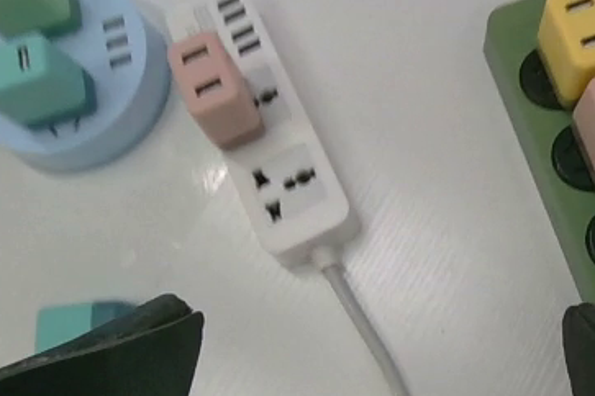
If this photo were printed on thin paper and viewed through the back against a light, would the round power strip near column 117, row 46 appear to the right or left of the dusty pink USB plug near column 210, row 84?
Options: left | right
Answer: right
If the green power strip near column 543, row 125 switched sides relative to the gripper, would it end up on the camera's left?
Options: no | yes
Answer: yes
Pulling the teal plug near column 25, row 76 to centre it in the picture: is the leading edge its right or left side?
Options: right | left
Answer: right
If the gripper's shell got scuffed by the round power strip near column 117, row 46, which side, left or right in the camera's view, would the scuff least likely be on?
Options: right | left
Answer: right
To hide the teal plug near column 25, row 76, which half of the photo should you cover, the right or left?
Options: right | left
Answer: left
